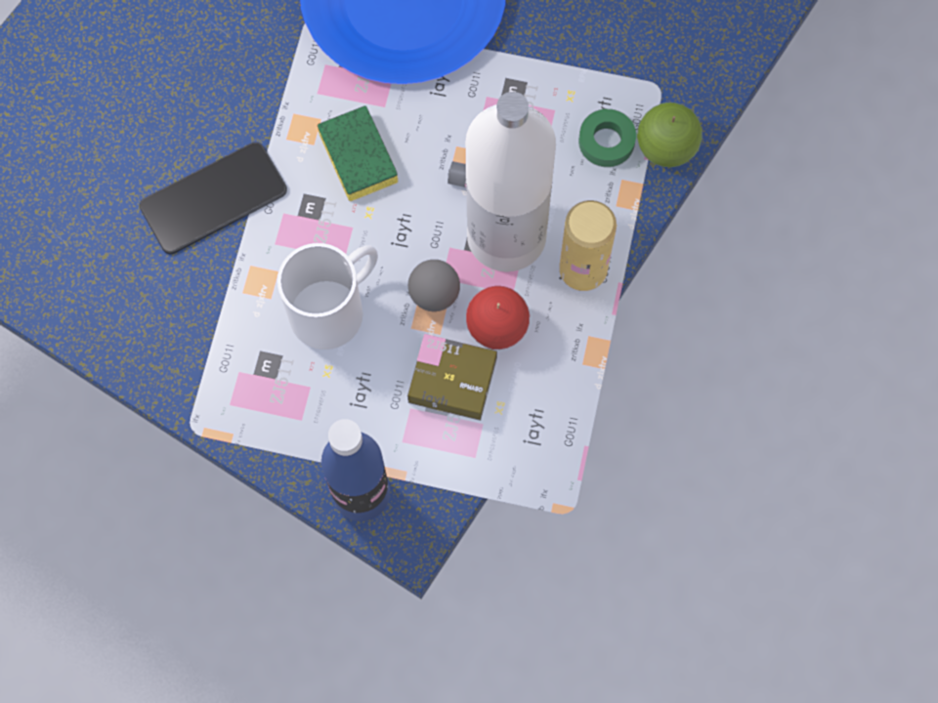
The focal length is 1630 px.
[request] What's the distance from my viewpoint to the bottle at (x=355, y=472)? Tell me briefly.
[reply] 1.55 m.
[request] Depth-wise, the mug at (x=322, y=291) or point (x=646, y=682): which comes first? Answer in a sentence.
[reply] The mug at (x=322, y=291) is closer.
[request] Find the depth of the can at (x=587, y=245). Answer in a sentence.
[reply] It's 1.66 m away.
